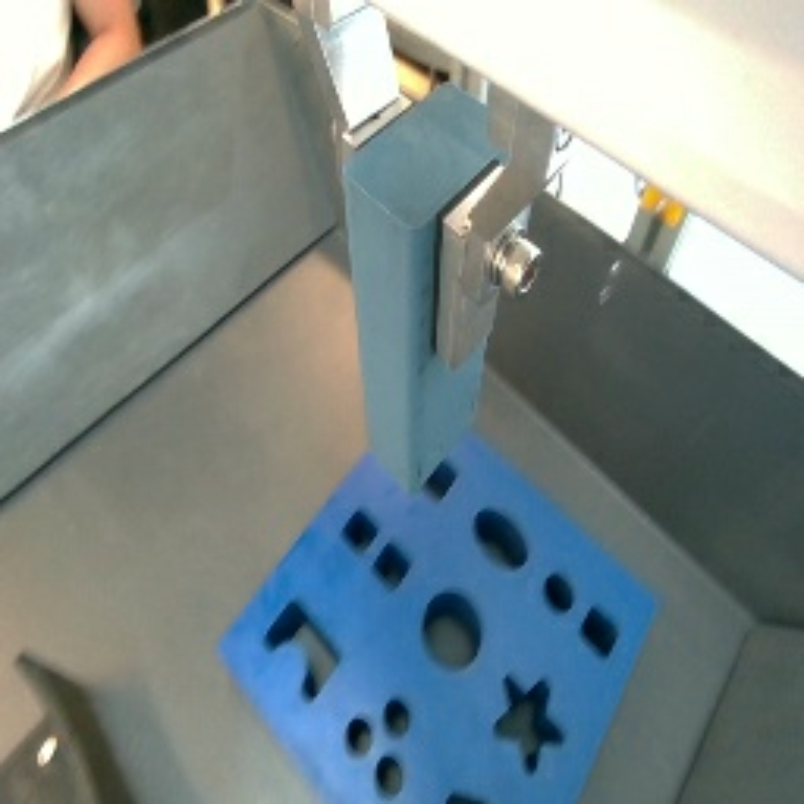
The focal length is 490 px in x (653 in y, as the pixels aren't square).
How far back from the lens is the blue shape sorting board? about 38.3 centimeters
